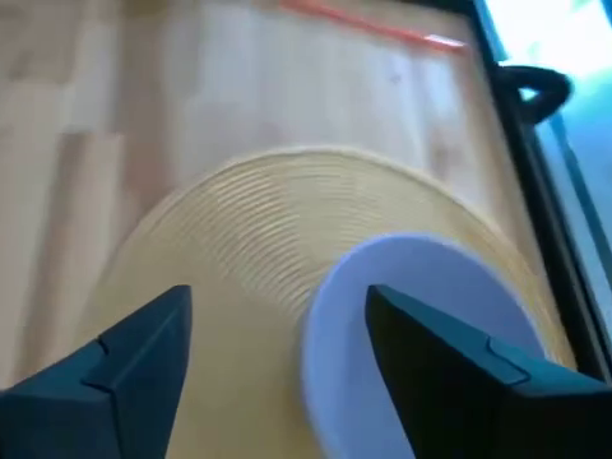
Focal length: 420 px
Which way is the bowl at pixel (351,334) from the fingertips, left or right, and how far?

Right: 6 cm

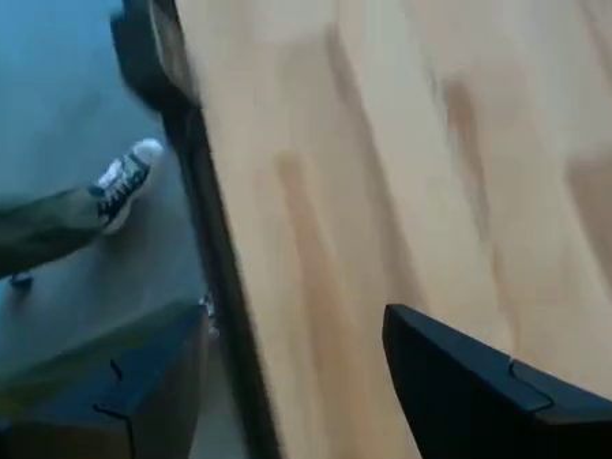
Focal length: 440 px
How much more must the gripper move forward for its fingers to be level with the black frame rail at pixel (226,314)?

13 cm

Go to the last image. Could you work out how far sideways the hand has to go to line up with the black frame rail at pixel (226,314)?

Left: 3 cm

